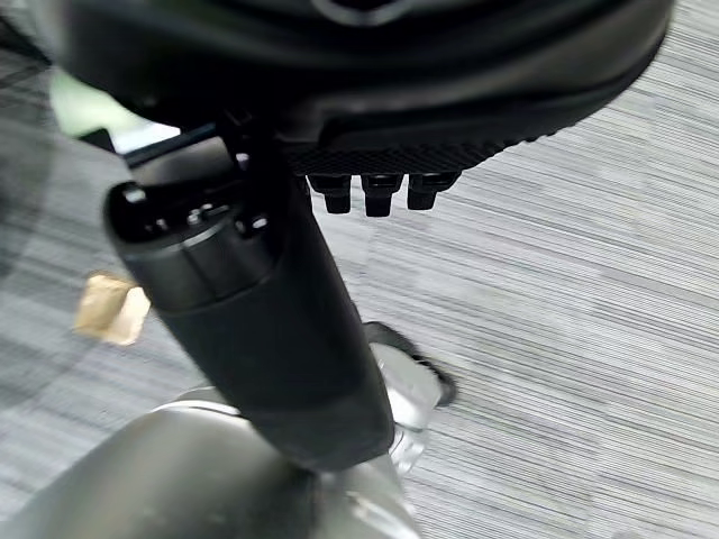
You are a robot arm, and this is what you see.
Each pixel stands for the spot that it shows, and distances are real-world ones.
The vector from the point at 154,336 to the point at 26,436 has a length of 11.1 inches.
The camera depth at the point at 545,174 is 26.8 inches.
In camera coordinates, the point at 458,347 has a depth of 24.6 inches.
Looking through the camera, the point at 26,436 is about 23.5 inches away.
